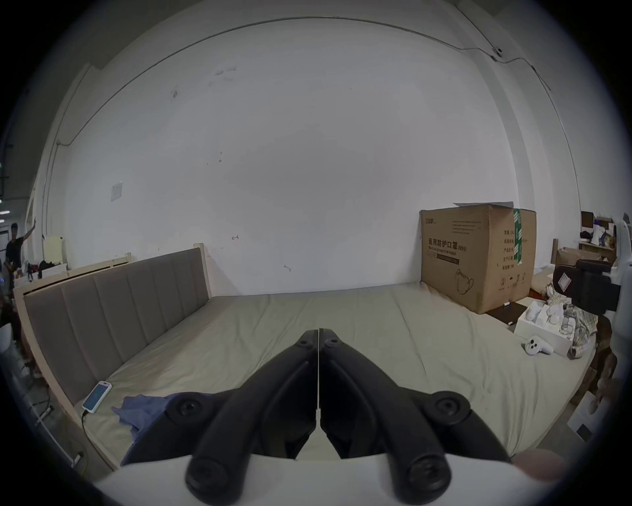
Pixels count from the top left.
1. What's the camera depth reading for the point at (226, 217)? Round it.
113cm
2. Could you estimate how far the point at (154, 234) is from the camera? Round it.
112cm
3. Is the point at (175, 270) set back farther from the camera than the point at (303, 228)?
no
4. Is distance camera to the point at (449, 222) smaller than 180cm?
yes
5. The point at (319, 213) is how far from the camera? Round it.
114cm
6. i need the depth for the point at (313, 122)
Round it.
105cm
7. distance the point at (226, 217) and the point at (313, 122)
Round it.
86cm
